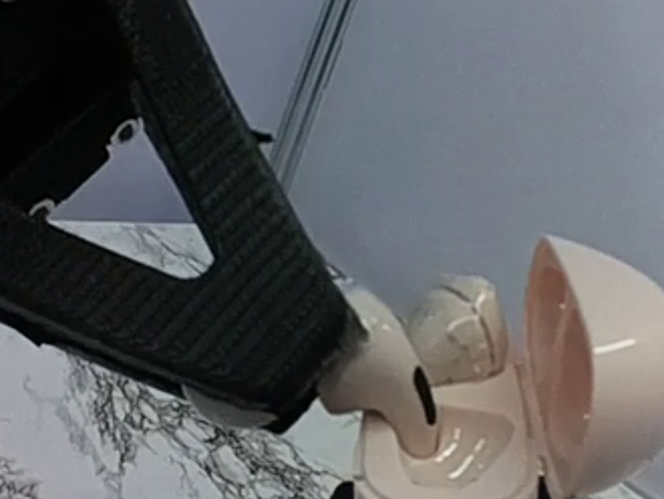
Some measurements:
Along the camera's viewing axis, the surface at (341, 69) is 92.2 cm out.
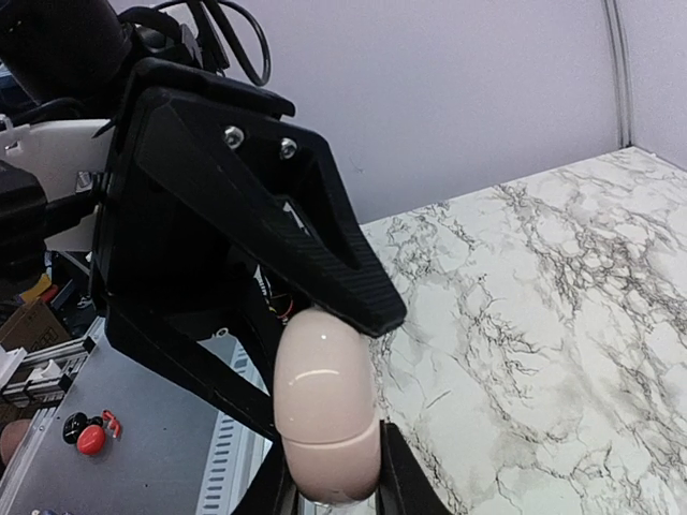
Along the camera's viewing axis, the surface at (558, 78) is 60.0 cm out.
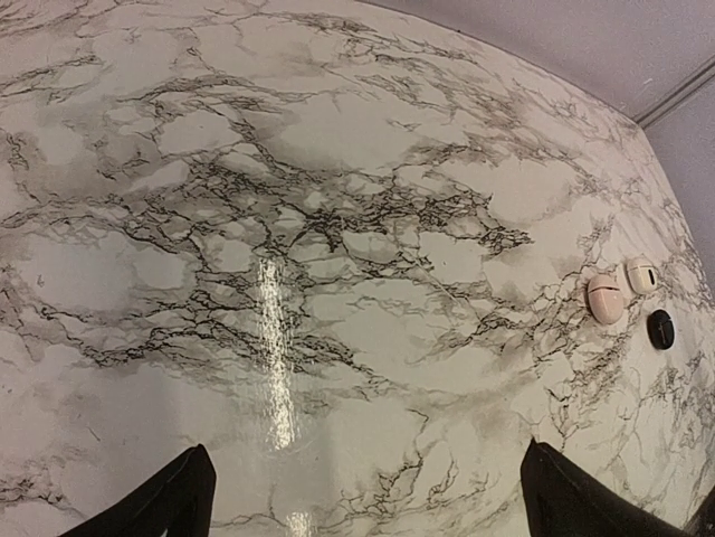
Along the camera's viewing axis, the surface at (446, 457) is 21.9 cm out.
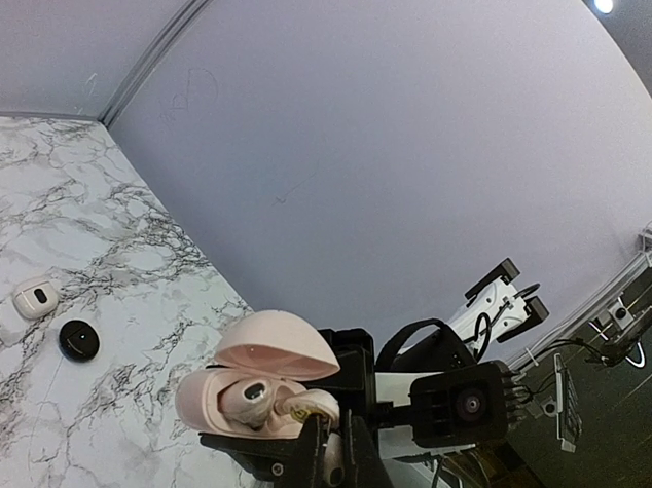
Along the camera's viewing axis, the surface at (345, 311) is 68.1 cm out.
